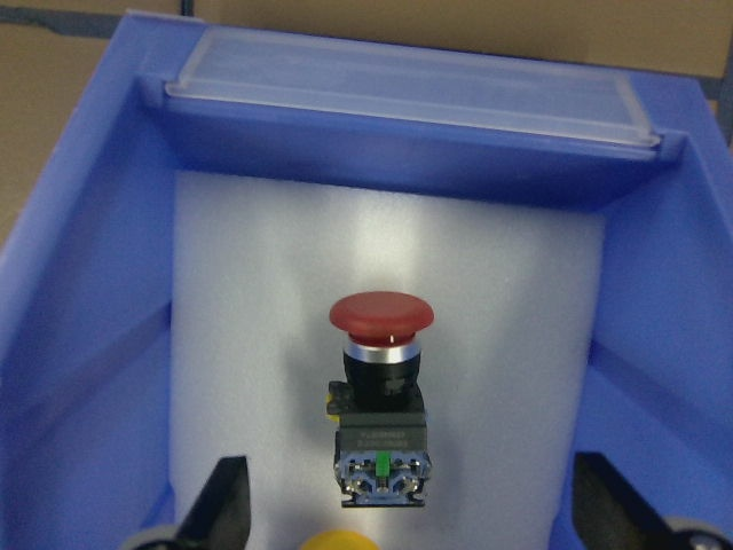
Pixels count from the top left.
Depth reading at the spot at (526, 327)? In camera coordinates, the spot at (526, 327) has a depth of 0.220 m.
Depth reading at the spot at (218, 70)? In camera coordinates, the spot at (218, 70) has a depth of 0.169 m.
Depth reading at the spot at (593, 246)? In camera coordinates, the spot at (593, 246) has a depth of 0.216 m.
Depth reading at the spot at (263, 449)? In camera coordinates, the spot at (263, 449) has a depth of 0.227 m.
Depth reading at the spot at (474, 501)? In camera coordinates, the spot at (474, 501) has a depth of 0.234 m.
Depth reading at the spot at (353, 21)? In camera coordinates, the spot at (353, 21) has a depth of 0.224 m.
